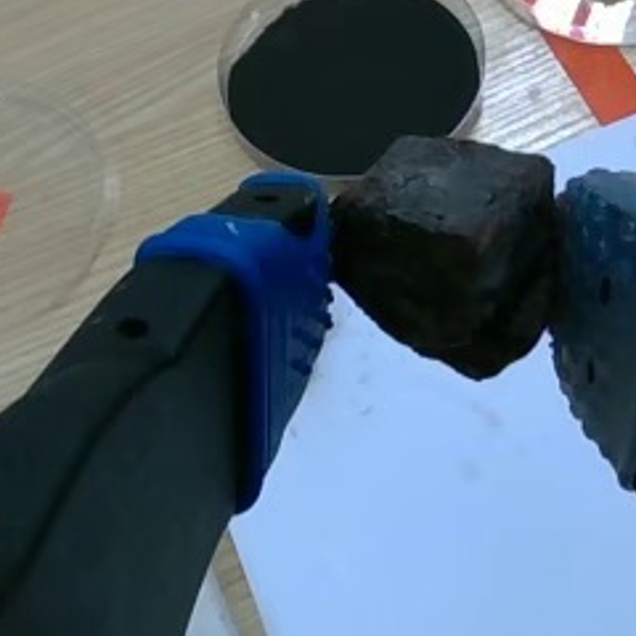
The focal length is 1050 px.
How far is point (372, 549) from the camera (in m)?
0.283
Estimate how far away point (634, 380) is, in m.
0.132
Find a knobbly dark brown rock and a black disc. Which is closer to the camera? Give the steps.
Knobbly dark brown rock: at (446, 229), depth ~ 14.3 cm
Black disc: at (364, 62), depth ~ 35.0 cm
Depths: 14.3 < 35.0
Closer to the camera: knobbly dark brown rock
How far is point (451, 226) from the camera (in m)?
0.143
